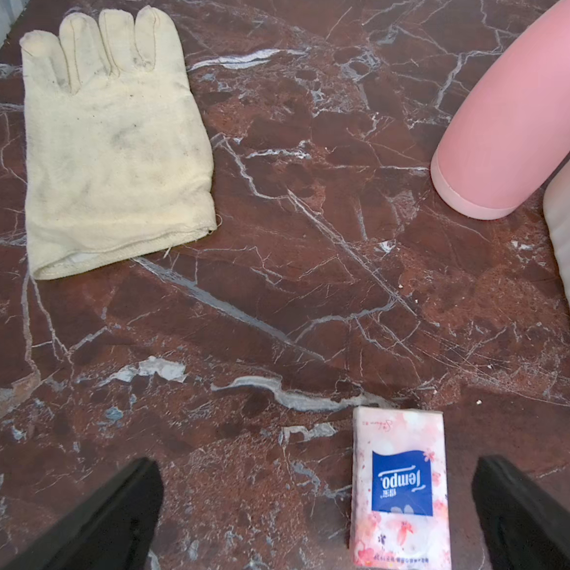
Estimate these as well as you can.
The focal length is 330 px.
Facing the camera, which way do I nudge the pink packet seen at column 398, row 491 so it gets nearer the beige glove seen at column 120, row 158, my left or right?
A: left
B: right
B
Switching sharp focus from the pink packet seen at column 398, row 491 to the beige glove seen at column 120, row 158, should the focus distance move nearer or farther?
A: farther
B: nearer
A
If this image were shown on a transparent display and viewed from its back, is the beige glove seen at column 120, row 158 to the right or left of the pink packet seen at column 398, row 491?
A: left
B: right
B
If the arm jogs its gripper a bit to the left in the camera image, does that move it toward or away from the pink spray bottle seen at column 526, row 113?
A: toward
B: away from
B
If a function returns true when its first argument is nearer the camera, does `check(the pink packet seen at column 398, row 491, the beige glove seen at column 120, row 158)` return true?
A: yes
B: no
A
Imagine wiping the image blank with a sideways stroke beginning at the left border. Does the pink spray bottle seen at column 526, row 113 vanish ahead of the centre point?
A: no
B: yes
A
